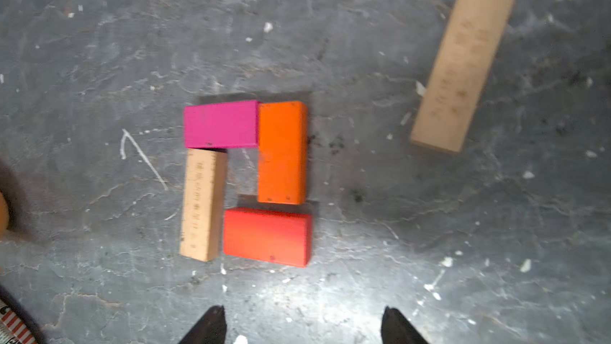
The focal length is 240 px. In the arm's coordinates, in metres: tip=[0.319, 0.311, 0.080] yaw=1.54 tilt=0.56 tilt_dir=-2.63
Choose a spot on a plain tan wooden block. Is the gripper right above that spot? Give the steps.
Plain tan wooden block: pixel (481, 11)
Spot straight below the gripper: (340, 263)
Gap right in the picture ≈ 0.074 m
Gap up in the picture ≈ 0.129 m
Picture right, in the arm's axes = (cos(yaw), sin(yaw)) = (cos(1.54), sin(1.54)) = (0.031, 1.000)
Picture up, in the arm's axes = (-sin(yaw), cos(yaw)) = (-1.000, 0.031)
Move = gap right * picture right + gap up * picture up = 0.074 * (0.031, 1.000) + 0.129 * (-1.000, 0.031) = (-0.127, 0.078) m
Goal = tip + move = (0.319, 0.311) + (-0.127, 0.078) = (0.192, 0.389) m
Distance to move = sqrt((-0.127)^2 + 0.078^2) = 0.149 m
Lined up (within 0.02 m)? 0.149 >= 0.02, so no
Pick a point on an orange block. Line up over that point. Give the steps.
Orange block: pixel (282, 164)
Spot straight below the gripper: (340, 263)
Gap right in the picture ≈ -0.035 m
Gap up in the picture ≈ 0.060 m
Picture right, in the arm's axes = (cos(yaw), sin(yaw)) = (cos(1.54), sin(1.54)) = (0.031, 1.000)
Picture up, in the arm's axes = (-sin(yaw), cos(yaw)) = (-1.000, 0.031)
Move = gap right * picture right + gap up * picture up = -0.035 * (0.031, 1.000) + 0.060 * (-1.000, 0.031) = (-0.061, -0.033) m
Goal = tip + move = (0.319, 0.311) + (-0.061, -0.033) = (0.258, 0.278) m
Distance to move = sqrt((-0.061)^2 + (-0.033)^2) = 0.069 m
Lined up before the move (within 0.02 m)? 0.069 >= 0.02, so no
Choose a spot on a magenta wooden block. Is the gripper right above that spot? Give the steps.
Magenta wooden block: pixel (217, 125)
Spot straight below the gripper: (340, 263)
Gap right in the picture ≈ -0.083 m
Gap up in the picture ≈ 0.085 m
Picture right, in the arm's axes = (cos(yaw), sin(yaw)) = (cos(1.54), sin(1.54)) = (0.031, 1.000)
Picture up, in the arm's axes = (-sin(yaw), cos(yaw)) = (-1.000, 0.031)
Move = gap right * picture right + gap up * picture up = -0.083 * (0.031, 1.000) + 0.085 * (-1.000, 0.031) = (-0.088, -0.080) m
Goal = tip + move = (0.319, 0.311) + (-0.088, -0.080) = (0.231, 0.231) m
Distance to move = sqrt((-0.088)^2 + (-0.080)^2) = 0.119 m
Lined up (within 0.02 m)? 0.119 >= 0.02, so no
